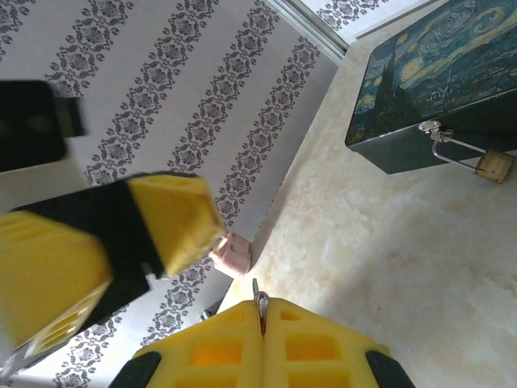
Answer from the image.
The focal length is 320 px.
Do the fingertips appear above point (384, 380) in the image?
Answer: yes
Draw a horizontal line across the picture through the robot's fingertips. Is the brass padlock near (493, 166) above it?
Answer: yes
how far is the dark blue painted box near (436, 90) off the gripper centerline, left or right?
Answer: right: 18.8 centimetres
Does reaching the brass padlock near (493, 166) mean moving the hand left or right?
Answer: right
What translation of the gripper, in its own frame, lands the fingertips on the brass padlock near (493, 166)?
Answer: right: 23.4 centimetres, then down: 3.6 centimetres, then forward: 22.6 centimetres
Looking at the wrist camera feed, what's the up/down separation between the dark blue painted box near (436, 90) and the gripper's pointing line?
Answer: up: 3.0 centimetres
